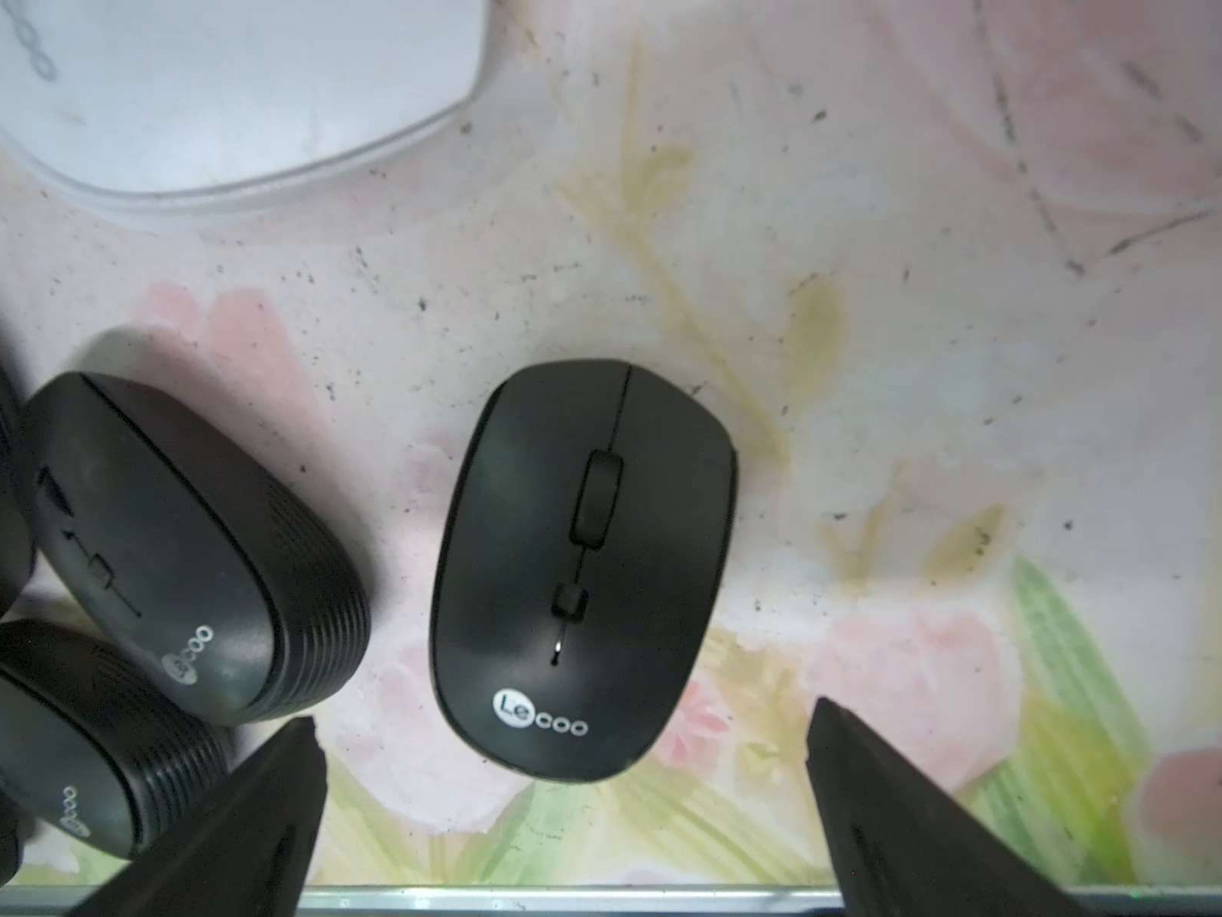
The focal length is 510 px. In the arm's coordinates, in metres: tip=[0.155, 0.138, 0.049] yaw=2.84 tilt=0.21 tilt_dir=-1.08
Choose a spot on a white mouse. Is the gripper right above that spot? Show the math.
White mouse: at (175, 109)
Where the gripper would land: (575, 680)
Gap right in the image ≈ -0.063 m
Gap up in the image ≈ 0.100 m
Image right, in the arm's axes = (cos(yaw), sin(yaw)) = (cos(2.84), sin(2.84)) = (-0.955, 0.297)
Image up, in the arm's axes = (-sin(yaw), cos(yaw)) = (-0.297, -0.955)
Move = gap right × image right + gap up × image up = -0.063 × (-0.955, 0.297) + 0.100 × (-0.297, -0.955) = (0.030, -0.114) m
New position = tip + move = (0.155, 0.138) + (0.030, -0.114) = (0.185, 0.024) m
Distance to move = √(0.030² + (-0.114)²) = 0.118 m
Lined up (within 0.02 m)? 0.118 ≥ 0.02, so no
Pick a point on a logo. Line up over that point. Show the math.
Logo: at (516, 711)
Where the gripper would land: (575, 680)
Gap right in the image ≈ -0.013 m
Gap up in the image ≈ -0.009 m
Image right, in the arm's axes = (cos(yaw), sin(yaw)) = (cos(2.84), sin(2.84)) = (-0.955, 0.297)
Image up, in the arm's axes = (-sin(yaw), cos(yaw)) = (-0.297, -0.955)
Move = gap right × image right + gap up × image up = -0.013 × (-0.955, 0.297) + (-0.009) × (-0.297, -0.955) = (0.015, 0.005) m
New position = tip + move = (0.155, 0.138) + (0.015, 0.005) = (0.170, 0.143) m
Distance to move = √(0.015² + 0.005²) = 0.016 m
Already lined up (within 0.02 m)? 0.016 < 0.02, so yes
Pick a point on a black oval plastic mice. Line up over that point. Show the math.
Black oval plastic mice: at (597, 482)
Where the gripper would land: (575, 680)
Gap right in the image ≈ 0.003 m
Gap up in the image ≈ 0.041 m
Image right, in the arm's axes = (cos(yaw), sin(yaw)) = (cos(2.84), sin(2.84)) = (-0.955, 0.297)
Image up, in the arm's axes = (-sin(yaw), cos(yaw)) = (-0.297, -0.955)
Move = gap right × image right + gap up × image up = 0.003 × (-0.955, 0.297) + 0.041 × (-0.297, -0.955) = (-0.015, -0.038) m
New position = tip + move = (0.155, 0.138) + (-0.015, -0.038) = (0.140, 0.100) m
Distance to move = √((-0.015)² + (-0.038)²) = 0.041 m
Already lined up (within 0.02 m)? 0.041 ≥ 0.02, so no
